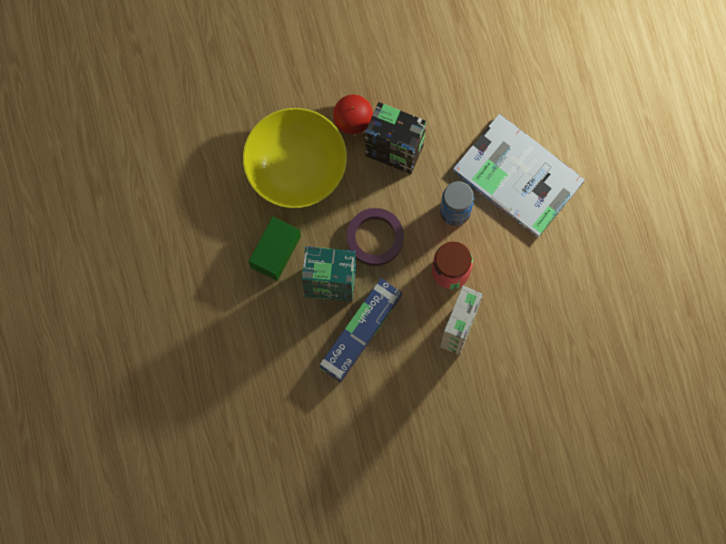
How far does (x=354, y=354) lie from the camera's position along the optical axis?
3290 mm

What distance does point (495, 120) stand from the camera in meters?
3.40

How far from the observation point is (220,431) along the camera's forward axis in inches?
129.96

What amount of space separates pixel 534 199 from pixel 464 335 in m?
0.36

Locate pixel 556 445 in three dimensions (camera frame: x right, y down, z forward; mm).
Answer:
(362, 324, 3294)

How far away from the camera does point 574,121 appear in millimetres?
3428

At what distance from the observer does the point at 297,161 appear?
3408 mm

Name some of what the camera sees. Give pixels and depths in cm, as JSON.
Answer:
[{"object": "book", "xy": [518, 175], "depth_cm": 338.2}]

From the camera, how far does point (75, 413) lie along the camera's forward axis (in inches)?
130.26

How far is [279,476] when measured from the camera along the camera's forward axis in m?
3.28

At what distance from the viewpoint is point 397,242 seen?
3.35 m

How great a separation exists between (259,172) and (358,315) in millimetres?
342

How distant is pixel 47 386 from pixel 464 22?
107.4 cm

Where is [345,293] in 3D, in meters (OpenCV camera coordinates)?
(-0.033, 0.040, 3.280)

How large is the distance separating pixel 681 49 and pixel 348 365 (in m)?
0.91
